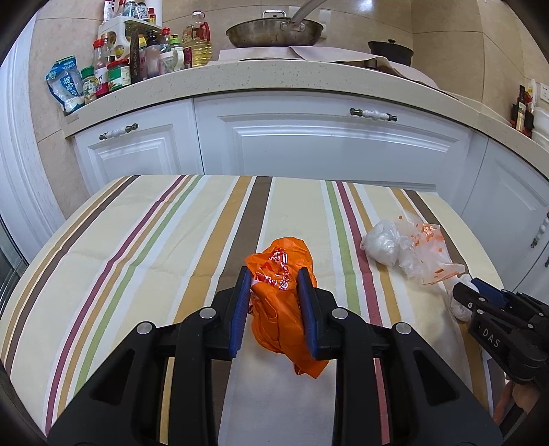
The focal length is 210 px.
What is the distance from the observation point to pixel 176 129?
397 millimetres

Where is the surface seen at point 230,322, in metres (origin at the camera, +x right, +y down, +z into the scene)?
(-0.018, 0.039, 0.075)

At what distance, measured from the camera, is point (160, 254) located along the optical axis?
9.09 inches

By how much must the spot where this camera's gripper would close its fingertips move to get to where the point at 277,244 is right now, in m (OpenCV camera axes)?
(0.002, -0.020, 0.006)

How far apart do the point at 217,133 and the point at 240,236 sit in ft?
0.932

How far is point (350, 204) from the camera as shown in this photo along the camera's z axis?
1.026ft

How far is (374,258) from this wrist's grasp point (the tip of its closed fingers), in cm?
13.3

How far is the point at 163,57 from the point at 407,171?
752 mm

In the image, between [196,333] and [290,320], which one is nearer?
[196,333]

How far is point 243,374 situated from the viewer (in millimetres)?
132

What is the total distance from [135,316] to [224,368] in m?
0.105

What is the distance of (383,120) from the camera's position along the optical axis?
0.411 m

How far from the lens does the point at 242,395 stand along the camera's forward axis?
117 millimetres

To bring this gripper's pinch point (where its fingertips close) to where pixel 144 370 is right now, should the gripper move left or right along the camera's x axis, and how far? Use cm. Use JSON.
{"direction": "left", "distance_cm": 4.1}

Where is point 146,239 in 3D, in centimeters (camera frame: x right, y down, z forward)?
(-17.6, 2.4, 25.1)

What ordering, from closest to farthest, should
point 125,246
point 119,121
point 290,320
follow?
point 290,320 → point 125,246 → point 119,121

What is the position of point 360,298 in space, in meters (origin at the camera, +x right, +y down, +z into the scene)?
(0.082, 0.074, 0.184)

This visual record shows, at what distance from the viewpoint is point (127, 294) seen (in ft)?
0.591

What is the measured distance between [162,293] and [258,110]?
14.91 inches

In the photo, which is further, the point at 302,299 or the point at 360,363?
the point at 302,299

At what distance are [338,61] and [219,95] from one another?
0.894 ft

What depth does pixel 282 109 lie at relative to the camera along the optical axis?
1.301ft

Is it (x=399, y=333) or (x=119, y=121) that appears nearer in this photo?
(x=399, y=333)

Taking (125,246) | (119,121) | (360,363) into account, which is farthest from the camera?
(119,121)

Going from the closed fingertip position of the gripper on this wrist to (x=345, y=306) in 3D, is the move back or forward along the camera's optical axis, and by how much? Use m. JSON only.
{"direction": "forward", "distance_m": 0.048}

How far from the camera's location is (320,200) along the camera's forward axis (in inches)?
12.64

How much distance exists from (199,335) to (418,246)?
19.5 cm
